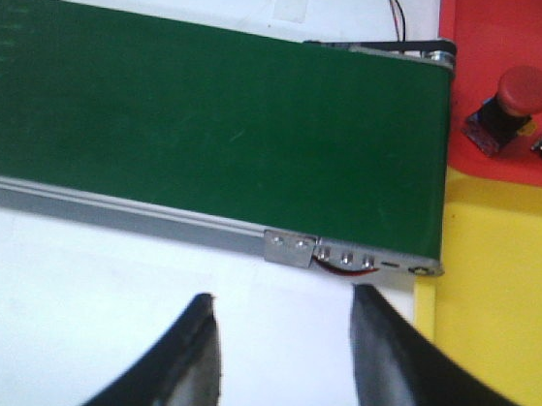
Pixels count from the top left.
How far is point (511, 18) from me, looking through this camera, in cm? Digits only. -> 44.5
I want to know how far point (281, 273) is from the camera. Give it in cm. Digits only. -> 35.8
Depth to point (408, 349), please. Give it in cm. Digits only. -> 8.3
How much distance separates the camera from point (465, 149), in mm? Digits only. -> 392
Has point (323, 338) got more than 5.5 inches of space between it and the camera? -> Yes.
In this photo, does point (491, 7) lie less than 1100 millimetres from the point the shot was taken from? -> Yes.
